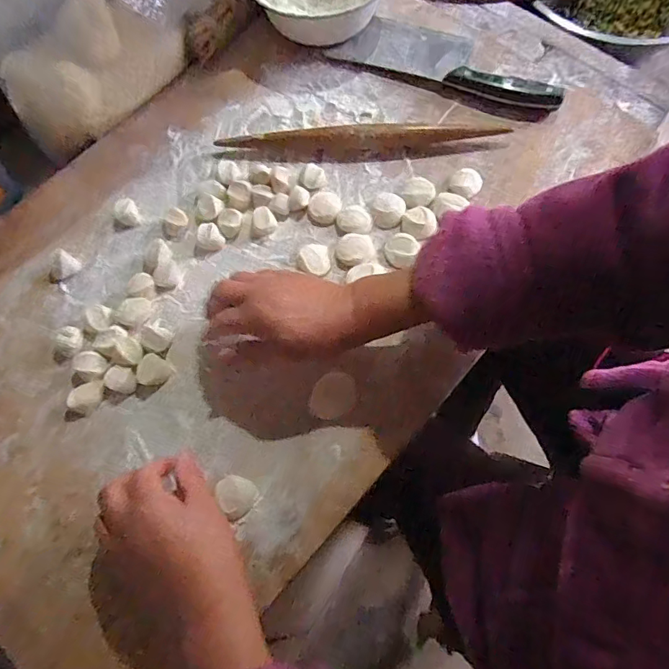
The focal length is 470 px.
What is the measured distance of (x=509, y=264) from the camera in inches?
12.51

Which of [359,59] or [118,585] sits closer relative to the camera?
[118,585]

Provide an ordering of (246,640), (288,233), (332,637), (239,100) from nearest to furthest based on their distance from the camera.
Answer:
1. (246,640)
2. (288,233)
3. (239,100)
4. (332,637)

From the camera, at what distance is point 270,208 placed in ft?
1.608

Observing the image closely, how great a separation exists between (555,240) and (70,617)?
1.523 feet

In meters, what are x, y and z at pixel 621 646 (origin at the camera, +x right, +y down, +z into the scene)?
(0.122, 0.133, 0.199)

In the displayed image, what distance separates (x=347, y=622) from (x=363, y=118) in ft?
2.853

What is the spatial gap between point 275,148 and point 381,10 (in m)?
0.246

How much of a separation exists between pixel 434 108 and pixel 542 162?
0.442ft

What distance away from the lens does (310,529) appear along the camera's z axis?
0.395 meters

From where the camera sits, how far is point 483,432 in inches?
42.00

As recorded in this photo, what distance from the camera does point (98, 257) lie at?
0.483 meters

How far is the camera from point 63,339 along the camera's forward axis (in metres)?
0.437

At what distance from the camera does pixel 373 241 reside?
0.479 meters

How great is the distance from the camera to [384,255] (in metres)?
0.474

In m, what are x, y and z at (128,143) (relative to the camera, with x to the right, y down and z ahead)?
(-0.234, -0.217, 0.529)

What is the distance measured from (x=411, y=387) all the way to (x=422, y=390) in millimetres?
10

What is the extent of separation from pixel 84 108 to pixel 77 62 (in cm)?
5.7

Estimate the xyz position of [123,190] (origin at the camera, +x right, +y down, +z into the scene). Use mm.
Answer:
(-230, -157, 508)

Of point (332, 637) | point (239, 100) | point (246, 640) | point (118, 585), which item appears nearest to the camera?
point (246, 640)

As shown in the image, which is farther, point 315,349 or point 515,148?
point 515,148

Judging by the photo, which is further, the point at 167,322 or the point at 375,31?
the point at 375,31

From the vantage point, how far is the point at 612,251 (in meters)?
0.284
